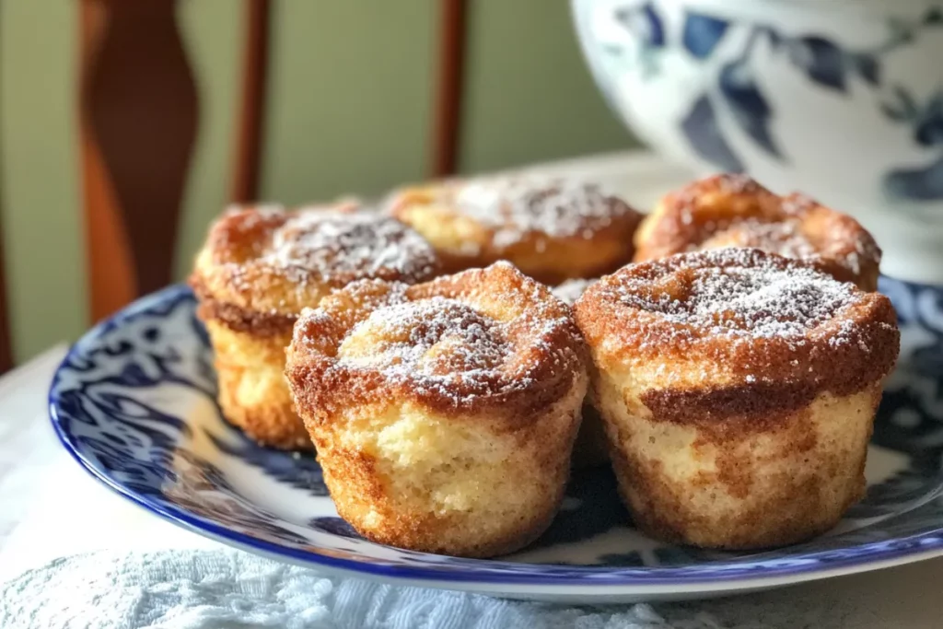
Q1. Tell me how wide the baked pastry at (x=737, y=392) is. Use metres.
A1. 0.07 m

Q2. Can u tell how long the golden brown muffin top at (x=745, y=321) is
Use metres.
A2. 0.07 m

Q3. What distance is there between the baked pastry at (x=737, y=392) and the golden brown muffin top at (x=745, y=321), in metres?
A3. 0.02 m

